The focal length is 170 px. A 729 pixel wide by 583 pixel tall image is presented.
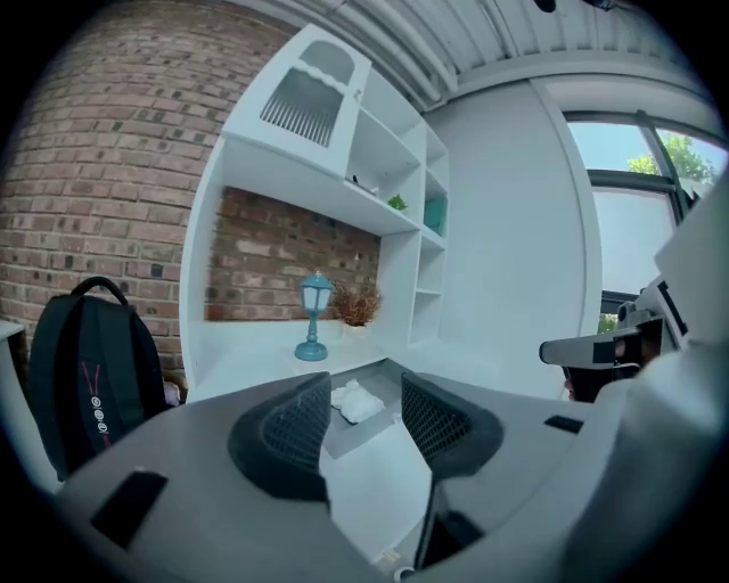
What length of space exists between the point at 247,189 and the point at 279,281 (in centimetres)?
34.0

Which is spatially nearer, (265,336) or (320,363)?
(320,363)

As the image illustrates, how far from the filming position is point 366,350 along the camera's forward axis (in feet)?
1.426

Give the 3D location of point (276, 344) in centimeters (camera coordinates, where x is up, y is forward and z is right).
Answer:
(-19.3, 54.7, -31.8)

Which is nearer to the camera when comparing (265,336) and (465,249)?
(265,336)

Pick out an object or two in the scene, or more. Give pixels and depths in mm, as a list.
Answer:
- box [385, 392]: 356 mm

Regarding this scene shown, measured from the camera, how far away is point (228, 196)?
443 millimetres

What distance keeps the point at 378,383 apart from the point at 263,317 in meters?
0.472

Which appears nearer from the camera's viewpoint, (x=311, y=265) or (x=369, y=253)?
(x=311, y=265)

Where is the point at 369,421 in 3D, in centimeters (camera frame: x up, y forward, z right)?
(-18.9, 20.9, 0.4)

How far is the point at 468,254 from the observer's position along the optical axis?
785 millimetres

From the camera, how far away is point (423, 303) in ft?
3.044

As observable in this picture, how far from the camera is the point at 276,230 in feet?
1.896

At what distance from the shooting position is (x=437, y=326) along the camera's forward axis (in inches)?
34.02

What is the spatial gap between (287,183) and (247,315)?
1.507 ft

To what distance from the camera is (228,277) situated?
1.593 feet

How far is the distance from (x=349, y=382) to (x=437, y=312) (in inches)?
26.78

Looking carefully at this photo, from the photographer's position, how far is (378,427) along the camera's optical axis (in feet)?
0.749
